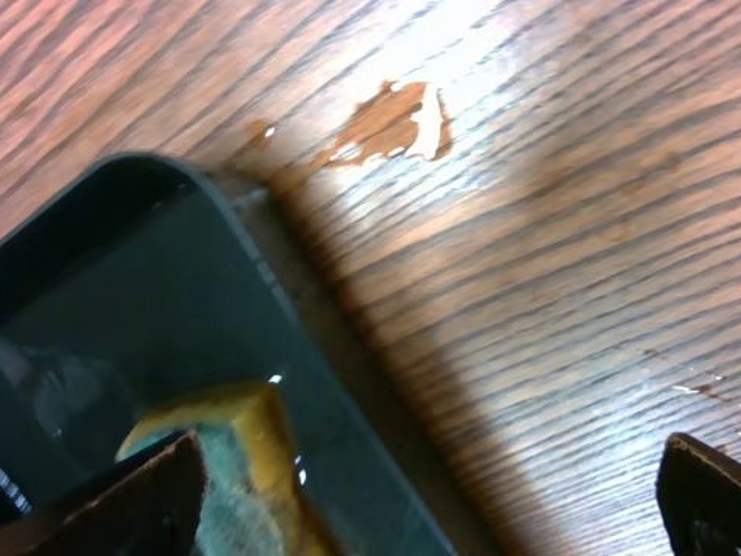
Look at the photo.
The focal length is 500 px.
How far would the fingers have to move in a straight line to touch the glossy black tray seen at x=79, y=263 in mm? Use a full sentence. Measured at the fingertips, my distance to the glossy black tray seen at x=79, y=263 is 151 millimeters.
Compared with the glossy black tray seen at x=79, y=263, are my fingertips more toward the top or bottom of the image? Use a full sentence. The fingertips are closer to the bottom edge than the glossy black tray seen at x=79, y=263.
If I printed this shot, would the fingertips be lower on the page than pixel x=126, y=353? Yes.
